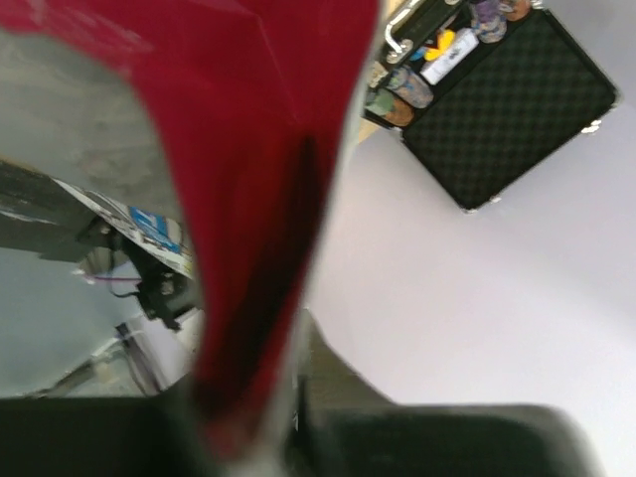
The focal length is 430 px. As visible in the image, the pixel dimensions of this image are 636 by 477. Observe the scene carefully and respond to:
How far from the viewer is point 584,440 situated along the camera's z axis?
74.5 centimetres

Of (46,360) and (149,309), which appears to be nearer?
(149,309)

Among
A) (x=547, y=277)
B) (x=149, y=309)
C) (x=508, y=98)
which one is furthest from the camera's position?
(x=547, y=277)

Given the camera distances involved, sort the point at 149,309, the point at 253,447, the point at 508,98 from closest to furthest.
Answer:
1. the point at 253,447
2. the point at 149,309
3. the point at 508,98

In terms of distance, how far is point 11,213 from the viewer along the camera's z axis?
41.3cm

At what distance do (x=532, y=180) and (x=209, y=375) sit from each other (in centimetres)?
83.8

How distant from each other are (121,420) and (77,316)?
2.611 feet

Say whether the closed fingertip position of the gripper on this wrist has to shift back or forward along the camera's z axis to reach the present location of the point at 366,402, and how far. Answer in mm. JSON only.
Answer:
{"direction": "back", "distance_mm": 78}

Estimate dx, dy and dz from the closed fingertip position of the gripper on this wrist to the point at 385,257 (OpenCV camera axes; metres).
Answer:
(0.141, 0.012, 0.688)

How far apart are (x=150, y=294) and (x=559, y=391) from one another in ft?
2.330

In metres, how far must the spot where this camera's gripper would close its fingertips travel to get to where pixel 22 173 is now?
0.364

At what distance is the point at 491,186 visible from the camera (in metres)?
0.766

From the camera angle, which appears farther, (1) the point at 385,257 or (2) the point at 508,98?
(1) the point at 385,257

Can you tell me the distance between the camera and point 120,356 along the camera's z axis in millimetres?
955

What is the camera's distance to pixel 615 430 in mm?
738

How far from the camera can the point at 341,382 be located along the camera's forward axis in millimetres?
83

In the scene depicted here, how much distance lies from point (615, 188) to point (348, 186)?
48.2cm

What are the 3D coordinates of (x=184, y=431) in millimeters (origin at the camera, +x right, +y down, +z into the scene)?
(-13, 19, 40)

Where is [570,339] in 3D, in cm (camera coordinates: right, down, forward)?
(45.1, 18.0, 76.3)

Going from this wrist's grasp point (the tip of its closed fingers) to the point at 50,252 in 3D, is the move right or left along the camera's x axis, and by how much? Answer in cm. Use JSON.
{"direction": "left", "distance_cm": 31.4}

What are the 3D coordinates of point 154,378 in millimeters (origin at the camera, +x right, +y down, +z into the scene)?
(-337, 287, 866)

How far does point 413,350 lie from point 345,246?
23.7 cm

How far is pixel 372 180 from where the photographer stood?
85.2cm

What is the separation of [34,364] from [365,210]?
0.686 metres

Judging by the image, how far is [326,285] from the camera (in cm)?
85.3

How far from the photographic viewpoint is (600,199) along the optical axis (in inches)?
30.44
